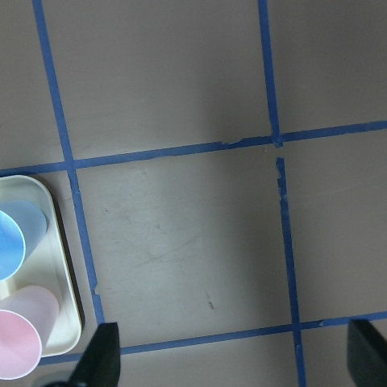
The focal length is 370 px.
Which way, up or down in the wrist camera picture, should the jaws move so they point straight at the pink cup at <5, 343>? Answer in JSON. Answer: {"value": "down"}
Check whether the pink cup at <5, 343> lies right of the TCP. Answer in JSON. Answer: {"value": false}
How much reach is still needed along the approach axis to get level with the pink cup at <5, 343>? Answer in cm. A rough figure will do. Answer in JSON. Answer: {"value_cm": 21}
